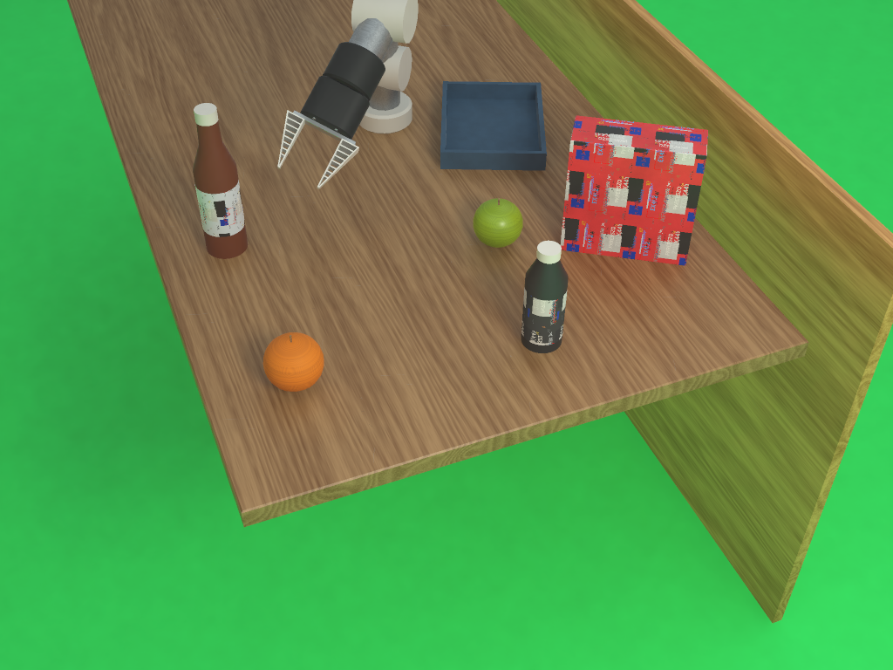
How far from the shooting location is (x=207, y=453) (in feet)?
7.629

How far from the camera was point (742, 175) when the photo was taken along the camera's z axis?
1.765 metres

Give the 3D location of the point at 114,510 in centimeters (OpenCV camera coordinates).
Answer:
(-64.8, 34.3, 221.7)

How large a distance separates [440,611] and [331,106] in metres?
0.961

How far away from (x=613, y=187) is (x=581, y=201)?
5.2cm

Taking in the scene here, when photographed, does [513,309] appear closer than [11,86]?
Yes

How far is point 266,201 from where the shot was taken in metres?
1.738

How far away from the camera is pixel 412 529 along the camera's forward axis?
2.187 m

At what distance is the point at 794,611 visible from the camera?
205.9 cm

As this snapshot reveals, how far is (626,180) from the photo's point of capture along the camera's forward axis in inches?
61.06

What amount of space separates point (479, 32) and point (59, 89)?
1.719 m

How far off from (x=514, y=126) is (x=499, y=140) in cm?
5.2

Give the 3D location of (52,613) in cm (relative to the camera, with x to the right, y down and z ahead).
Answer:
(-71.0, 50.2, 204.7)

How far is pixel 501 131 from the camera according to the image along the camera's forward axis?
1876 mm

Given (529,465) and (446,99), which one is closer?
(446,99)

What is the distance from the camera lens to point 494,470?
2296 millimetres

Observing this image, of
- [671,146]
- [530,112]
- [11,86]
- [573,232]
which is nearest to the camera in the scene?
[671,146]
